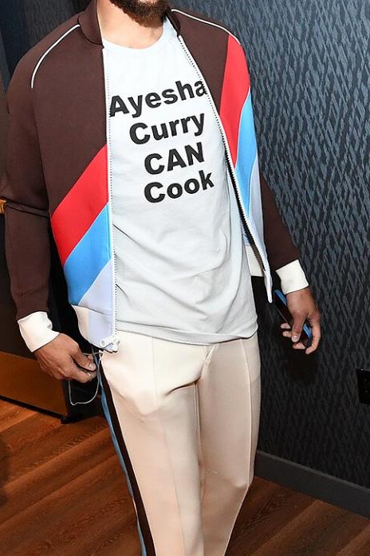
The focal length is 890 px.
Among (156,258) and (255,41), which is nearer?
(156,258)

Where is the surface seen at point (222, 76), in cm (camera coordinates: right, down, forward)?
(7, -38, 172)

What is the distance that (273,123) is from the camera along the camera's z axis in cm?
250

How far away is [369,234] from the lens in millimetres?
2363

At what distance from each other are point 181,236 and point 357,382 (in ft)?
3.57

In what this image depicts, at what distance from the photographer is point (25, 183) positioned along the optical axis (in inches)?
67.3

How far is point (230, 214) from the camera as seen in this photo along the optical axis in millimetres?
1729

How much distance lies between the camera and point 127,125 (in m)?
1.60

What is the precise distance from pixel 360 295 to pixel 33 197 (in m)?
1.07

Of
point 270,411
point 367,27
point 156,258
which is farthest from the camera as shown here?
point 270,411

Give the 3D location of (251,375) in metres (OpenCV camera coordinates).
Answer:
(0.13, 0.20, 1.78)

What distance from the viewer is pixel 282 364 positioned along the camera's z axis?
2.73 m

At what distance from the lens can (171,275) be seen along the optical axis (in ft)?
5.36

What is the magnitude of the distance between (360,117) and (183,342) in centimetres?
93

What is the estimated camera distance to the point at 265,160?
8.44 feet

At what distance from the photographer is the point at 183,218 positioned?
163 centimetres

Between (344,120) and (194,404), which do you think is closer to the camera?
(194,404)

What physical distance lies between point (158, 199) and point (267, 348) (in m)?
1.25

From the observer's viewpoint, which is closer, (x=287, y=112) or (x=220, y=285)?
(x=220, y=285)

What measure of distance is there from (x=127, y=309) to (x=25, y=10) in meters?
1.93

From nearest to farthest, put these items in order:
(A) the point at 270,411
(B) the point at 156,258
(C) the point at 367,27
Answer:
(B) the point at 156,258
(C) the point at 367,27
(A) the point at 270,411

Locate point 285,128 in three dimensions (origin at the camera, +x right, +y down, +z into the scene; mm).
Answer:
(272, -406, 2475)

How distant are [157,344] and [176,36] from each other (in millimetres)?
579
